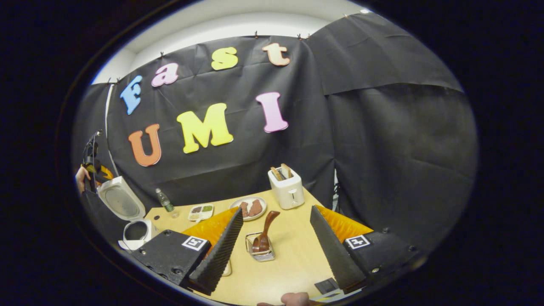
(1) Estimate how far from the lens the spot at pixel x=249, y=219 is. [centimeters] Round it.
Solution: I'd say 57 centimetres.
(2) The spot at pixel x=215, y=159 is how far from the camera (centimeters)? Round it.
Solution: 86 centimetres or so.
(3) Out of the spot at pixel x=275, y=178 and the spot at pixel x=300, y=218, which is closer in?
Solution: Looks like the spot at pixel x=300, y=218.
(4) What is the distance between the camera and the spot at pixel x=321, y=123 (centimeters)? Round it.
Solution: I'd say 98 centimetres.
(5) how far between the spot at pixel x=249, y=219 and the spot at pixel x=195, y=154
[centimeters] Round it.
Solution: Best guess: 59 centimetres.
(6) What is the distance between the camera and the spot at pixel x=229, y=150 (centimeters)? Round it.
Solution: It's roughly 88 centimetres from the lens.
